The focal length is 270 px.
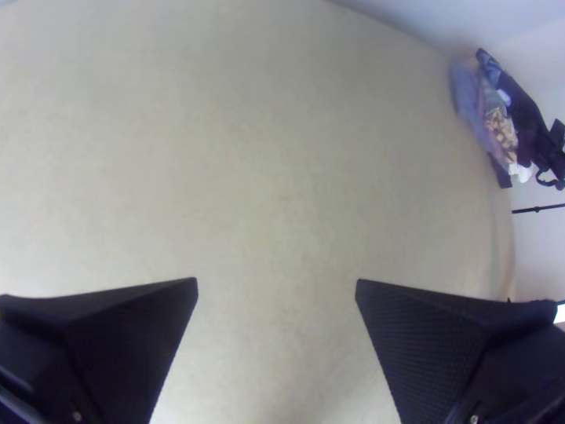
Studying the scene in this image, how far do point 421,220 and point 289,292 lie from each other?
0.748 feet

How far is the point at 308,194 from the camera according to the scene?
0.876 ft

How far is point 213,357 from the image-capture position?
205 mm

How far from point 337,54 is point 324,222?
232mm

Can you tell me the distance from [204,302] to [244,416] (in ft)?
0.419

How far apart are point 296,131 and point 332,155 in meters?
0.049

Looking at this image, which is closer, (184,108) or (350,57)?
(184,108)

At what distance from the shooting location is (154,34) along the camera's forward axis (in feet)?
0.690

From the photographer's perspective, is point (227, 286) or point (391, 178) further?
point (391, 178)

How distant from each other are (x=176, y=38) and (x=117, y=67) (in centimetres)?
6.9

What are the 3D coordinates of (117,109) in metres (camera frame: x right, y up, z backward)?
(-0.143, 0.090, -0.191)

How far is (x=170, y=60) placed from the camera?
0.713 feet

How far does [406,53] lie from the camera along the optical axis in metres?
0.413

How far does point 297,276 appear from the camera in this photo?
0.824ft

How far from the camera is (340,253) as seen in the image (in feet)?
0.910

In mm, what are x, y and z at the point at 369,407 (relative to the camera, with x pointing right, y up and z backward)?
(118, -258, -278)

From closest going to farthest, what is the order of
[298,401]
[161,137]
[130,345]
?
[130,345] → [161,137] → [298,401]

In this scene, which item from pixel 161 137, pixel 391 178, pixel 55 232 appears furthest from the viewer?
pixel 391 178

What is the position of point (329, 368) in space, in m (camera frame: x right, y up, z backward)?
(0.053, -0.170, -0.257)

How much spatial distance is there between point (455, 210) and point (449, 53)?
46.8 centimetres

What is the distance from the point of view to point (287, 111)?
26.9cm

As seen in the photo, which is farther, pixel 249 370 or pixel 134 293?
pixel 249 370

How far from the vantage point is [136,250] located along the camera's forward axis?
19.0 centimetres
